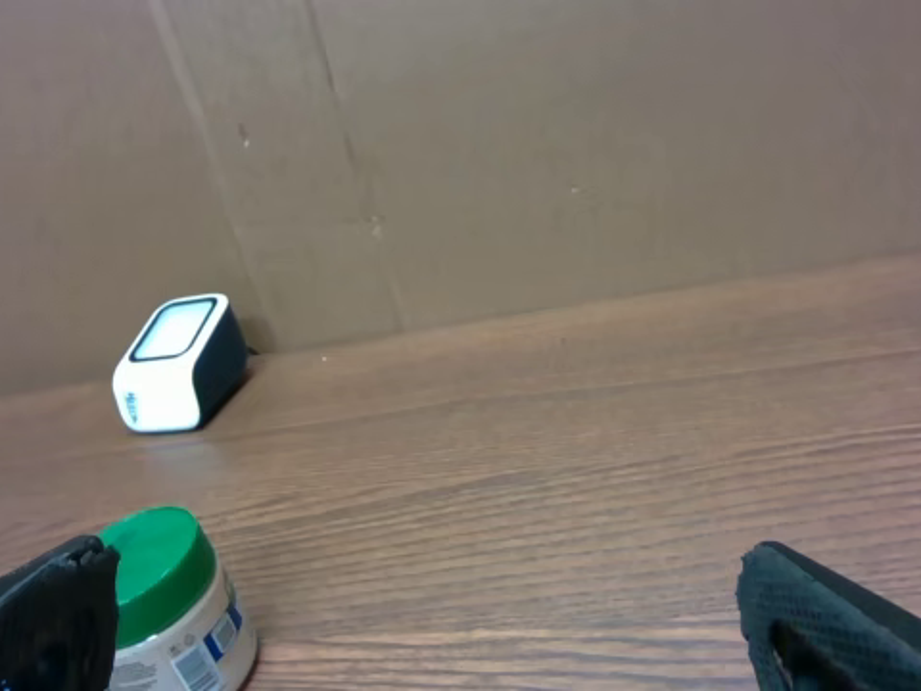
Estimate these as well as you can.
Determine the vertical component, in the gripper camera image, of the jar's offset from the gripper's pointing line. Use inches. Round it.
The gripper's vertical error to the jar, expressed in its own frame, is 6 inches down.
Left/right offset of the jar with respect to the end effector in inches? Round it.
To line the gripper up with the jar, it needs to move 5 inches left.
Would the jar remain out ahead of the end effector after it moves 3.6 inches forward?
Yep
